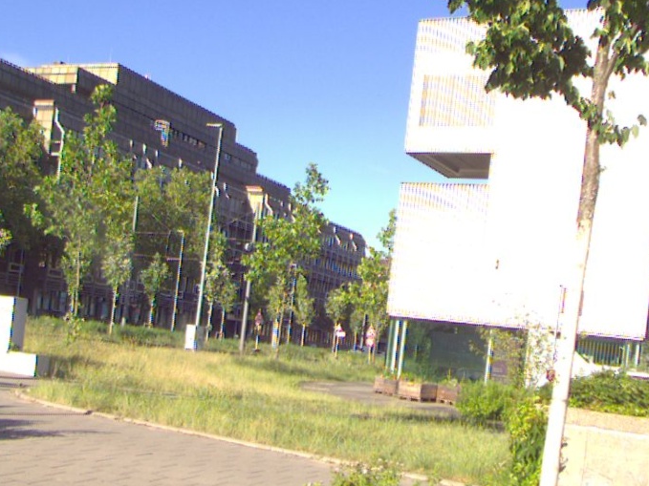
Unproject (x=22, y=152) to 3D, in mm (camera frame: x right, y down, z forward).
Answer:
(-25548, -7222, 80294)

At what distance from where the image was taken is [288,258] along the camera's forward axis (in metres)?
36.5

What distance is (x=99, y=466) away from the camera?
7978 mm

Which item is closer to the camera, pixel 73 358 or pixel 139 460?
pixel 139 460

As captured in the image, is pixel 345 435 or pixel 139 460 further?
pixel 345 435

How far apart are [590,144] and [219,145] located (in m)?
31.5

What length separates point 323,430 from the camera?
38.4 ft

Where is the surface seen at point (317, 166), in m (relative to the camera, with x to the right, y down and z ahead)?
(-0.31, -2.88, 38.42)

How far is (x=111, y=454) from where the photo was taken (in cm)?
860

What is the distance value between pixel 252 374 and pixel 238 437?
17.8m

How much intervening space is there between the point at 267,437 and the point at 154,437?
1.33 metres

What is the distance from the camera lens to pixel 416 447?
12.2 m

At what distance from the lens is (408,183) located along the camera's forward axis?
3642cm

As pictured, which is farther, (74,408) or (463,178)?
(463,178)

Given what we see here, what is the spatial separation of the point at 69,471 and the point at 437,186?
29103 mm

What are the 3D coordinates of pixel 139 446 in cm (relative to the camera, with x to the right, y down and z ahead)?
(-190, 200, 945)

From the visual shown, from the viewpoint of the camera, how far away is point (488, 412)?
924 inches

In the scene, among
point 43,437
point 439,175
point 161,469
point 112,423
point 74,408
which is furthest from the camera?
point 439,175

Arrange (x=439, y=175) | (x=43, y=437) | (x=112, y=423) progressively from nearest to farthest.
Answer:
(x=43, y=437) < (x=112, y=423) < (x=439, y=175)

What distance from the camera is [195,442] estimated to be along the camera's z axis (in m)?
10.2

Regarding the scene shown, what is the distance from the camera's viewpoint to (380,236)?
49097 mm

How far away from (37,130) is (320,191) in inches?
1920

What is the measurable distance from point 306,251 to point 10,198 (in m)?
48.6
